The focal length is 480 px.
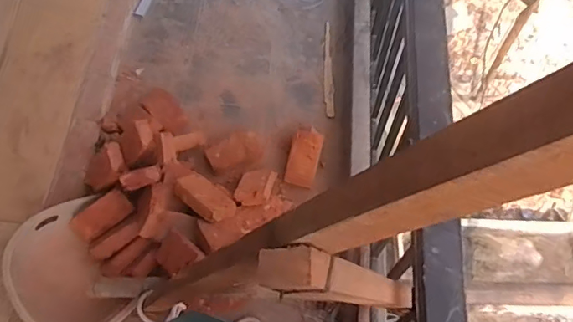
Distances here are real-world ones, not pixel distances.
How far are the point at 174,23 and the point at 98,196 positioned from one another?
81.9 centimetres

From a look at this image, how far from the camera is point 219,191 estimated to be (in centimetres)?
161.7

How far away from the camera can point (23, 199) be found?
1.644 meters

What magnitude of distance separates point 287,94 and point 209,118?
0.315m

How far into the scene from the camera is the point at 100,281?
1457mm

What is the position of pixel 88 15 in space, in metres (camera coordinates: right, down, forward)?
(-0.827, -0.607, 1.985)

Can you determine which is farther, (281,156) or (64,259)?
(281,156)

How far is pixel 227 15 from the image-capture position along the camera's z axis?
2.025 metres

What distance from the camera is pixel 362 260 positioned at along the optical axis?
148.6cm

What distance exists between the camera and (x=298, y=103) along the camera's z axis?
186.9 centimetres

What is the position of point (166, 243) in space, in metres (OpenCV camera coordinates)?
(-0.370, 0.253, 1.478)

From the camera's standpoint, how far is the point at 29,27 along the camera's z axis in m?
1.998

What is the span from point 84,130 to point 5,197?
34.9 centimetres

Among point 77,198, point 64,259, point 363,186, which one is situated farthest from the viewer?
point 77,198

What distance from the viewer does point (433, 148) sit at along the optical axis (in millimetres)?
312

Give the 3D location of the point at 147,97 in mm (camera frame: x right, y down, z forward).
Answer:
(-534, -245, 1839)

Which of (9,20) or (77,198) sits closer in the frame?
(77,198)

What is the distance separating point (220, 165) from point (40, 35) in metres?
0.972

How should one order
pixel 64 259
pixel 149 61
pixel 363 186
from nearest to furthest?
1. pixel 363 186
2. pixel 64 259
3. pixel 149 61

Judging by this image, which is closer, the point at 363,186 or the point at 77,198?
the point at 363,186

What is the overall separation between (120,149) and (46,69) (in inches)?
22.68

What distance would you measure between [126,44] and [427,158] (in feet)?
6.056

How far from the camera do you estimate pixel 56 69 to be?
1844mm
